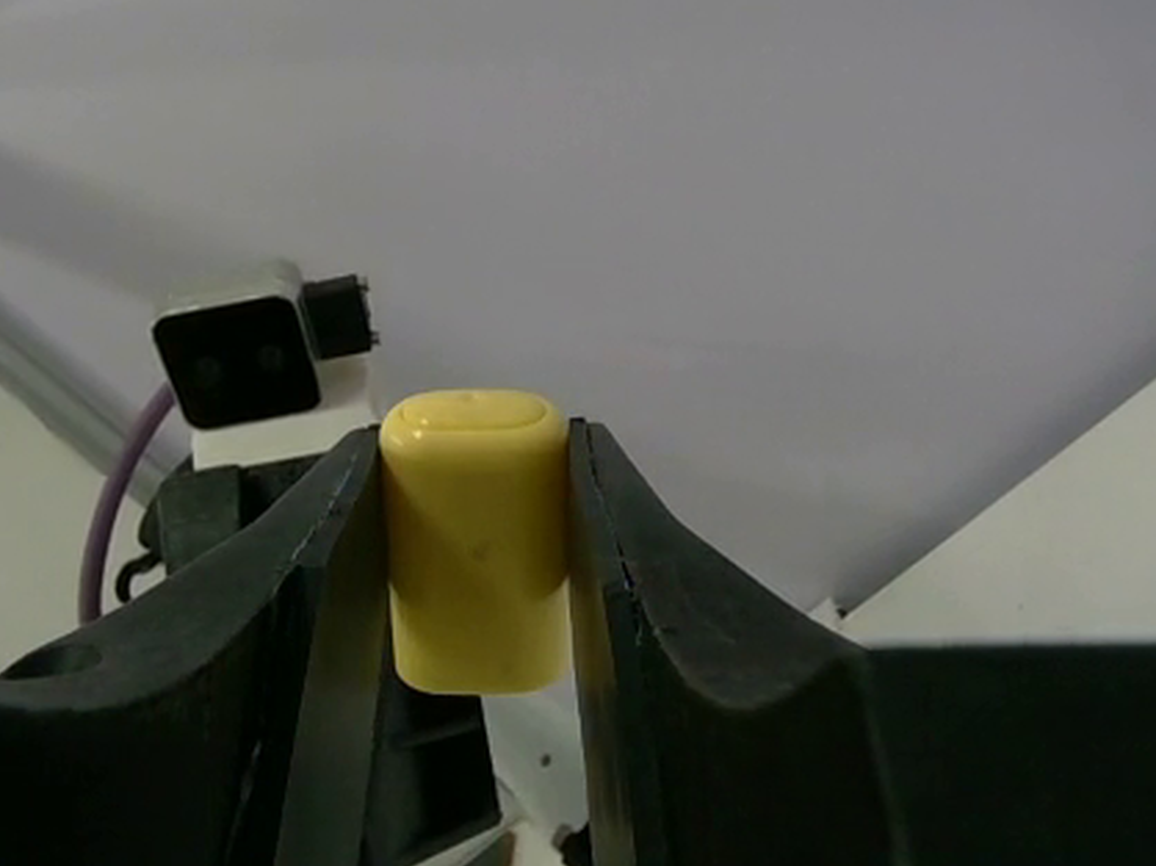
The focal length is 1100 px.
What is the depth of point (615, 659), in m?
0.077
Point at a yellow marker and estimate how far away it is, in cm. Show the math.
Position in the image: (474, 457)
Edge pixels: (473, 391), (477, 692)
Size in pixels = √((477 − 473)² + (692 − 391)²) = 301 px
True size ≈ 3.8 cm
Depth = focal length × true size / size in pixels = 1100 × 3.8 / 301 = 13.9 cm
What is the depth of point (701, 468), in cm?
81.5
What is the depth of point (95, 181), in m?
0.829
